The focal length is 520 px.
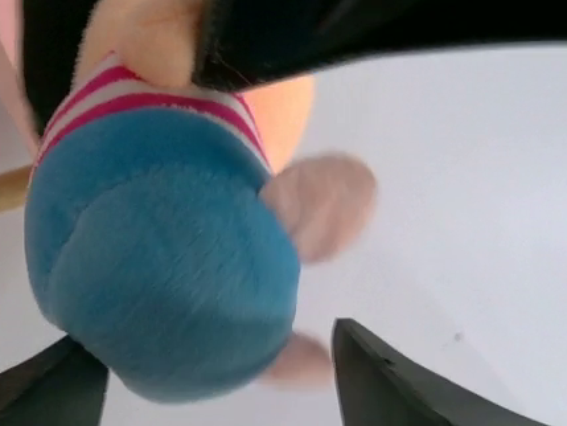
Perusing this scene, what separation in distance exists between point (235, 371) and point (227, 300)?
1.8 cm

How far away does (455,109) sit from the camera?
58.6 cm

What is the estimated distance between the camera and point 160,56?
0.12 meters

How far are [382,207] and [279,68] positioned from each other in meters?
0.49

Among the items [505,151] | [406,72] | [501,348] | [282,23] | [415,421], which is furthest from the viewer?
[501,348]

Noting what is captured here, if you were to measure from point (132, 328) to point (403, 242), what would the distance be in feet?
1.77

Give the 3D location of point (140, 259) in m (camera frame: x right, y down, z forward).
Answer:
(-0.028, 0.009, 0.098)

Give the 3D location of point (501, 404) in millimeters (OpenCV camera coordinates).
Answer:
(291, 256, 700)

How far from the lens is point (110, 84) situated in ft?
0.39

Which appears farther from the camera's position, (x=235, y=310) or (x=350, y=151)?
(x=350, y=151)

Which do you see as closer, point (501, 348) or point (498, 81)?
point (498, 81)

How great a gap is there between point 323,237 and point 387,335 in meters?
0.56

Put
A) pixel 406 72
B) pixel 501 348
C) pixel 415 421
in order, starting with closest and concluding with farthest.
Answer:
pixel 415 421 < pixel 406 72 < pixel 501 348

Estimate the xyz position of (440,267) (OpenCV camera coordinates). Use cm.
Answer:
(18.5, 6.6, 63.1)

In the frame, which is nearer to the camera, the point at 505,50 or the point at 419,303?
the point at 505,50

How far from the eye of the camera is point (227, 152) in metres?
0.11

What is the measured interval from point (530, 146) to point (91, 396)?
0.60m

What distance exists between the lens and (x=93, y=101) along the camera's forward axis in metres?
0.12

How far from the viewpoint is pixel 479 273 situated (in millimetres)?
643

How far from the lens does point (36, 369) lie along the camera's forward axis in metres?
0.10

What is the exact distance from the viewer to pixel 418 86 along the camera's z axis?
1.874 ft

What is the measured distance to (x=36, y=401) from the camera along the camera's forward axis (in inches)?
3.28
